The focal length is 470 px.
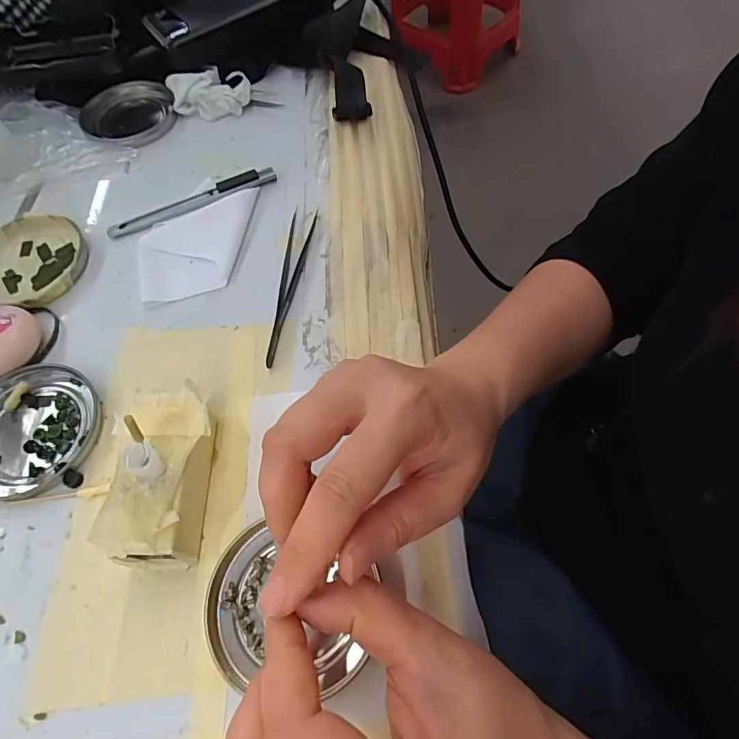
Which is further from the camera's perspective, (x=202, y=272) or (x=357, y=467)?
(x=202, y=272)

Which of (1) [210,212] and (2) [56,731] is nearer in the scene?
(2) [56,731]

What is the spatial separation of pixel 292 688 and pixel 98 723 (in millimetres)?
133

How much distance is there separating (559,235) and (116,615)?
1883mm

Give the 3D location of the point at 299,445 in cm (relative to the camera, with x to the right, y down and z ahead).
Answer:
(-2.5, 2.7, 17.0)

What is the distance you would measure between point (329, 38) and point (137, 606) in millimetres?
449

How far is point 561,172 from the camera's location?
5.713ft

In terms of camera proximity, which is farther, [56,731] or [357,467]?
[56,731]

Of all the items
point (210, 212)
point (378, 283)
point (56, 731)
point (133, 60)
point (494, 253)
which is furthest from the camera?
point (494, 253)

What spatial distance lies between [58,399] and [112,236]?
129mm

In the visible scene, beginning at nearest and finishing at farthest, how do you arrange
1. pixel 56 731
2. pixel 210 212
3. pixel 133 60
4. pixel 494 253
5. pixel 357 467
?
1. pixel 357 467
2. pixel 56 731
3. pixel 210 212
4. pixel 133 60
5. pixel 494 253

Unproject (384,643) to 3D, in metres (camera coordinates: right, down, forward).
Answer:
(0.005, 0.090, 0.156)

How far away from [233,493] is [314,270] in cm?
15.3

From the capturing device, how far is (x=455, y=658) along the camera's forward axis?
15.8 centimetres

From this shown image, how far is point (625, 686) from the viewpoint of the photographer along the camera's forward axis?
11.42 inches

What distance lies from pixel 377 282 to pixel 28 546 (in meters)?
0.242

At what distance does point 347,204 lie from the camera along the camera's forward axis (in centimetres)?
33.5

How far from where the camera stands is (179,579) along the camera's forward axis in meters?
0.231

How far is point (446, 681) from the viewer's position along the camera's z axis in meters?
0.152

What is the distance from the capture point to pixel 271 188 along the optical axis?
35.6 cm

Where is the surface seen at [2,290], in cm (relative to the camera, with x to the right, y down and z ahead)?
(-25.1, -5.4, 32.3)

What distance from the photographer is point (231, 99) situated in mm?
392

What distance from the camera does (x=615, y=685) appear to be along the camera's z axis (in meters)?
0.292
